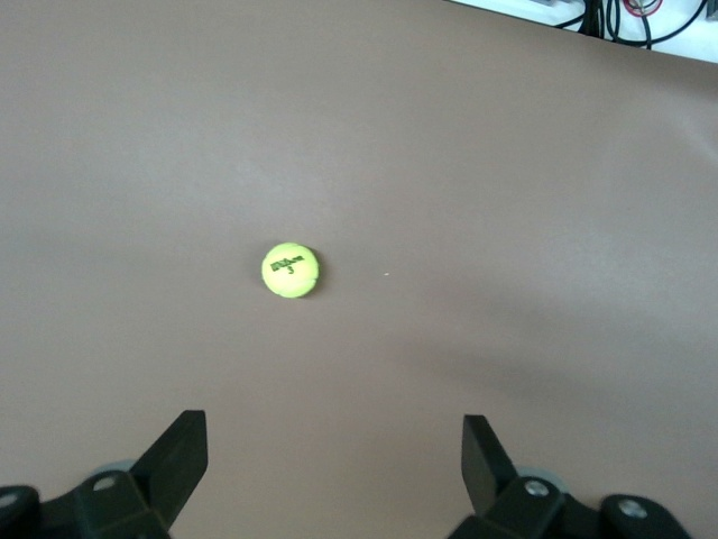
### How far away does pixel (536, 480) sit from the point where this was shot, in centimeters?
10.9

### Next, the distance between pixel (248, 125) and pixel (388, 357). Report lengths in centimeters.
36.0

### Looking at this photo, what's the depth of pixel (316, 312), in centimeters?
58.6

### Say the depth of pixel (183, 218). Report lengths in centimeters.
58.3

